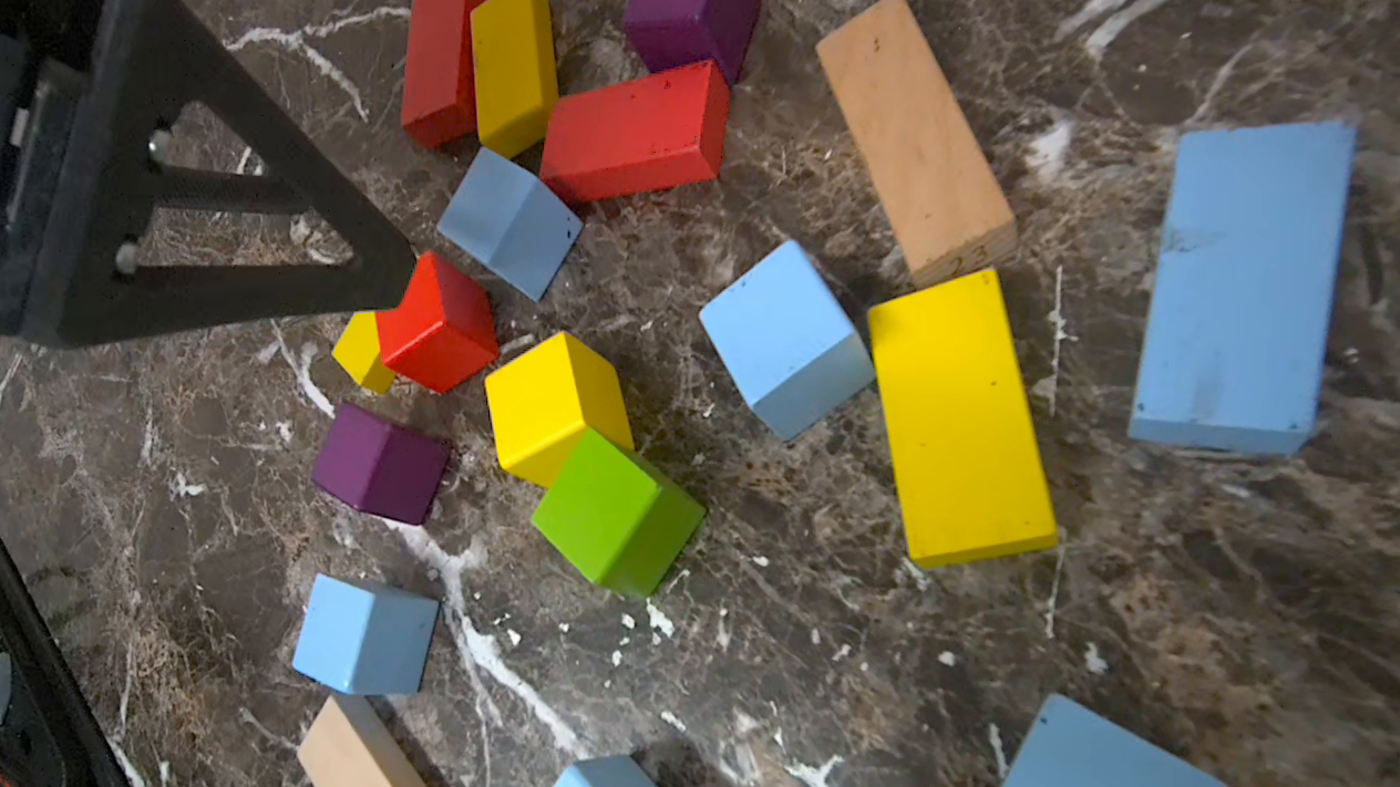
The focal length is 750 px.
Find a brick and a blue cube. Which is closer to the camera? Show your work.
Brick: at (636, 136), depth ≈ 23.6 cm
Blue cube: at (1242, 307), depth ≈ 14.8 cm
Compare the depths: 14.8 < 23.6
Closer to the camera: blue cube
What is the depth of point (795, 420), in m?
0.196
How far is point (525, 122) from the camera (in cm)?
26.8
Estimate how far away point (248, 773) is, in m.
0.289
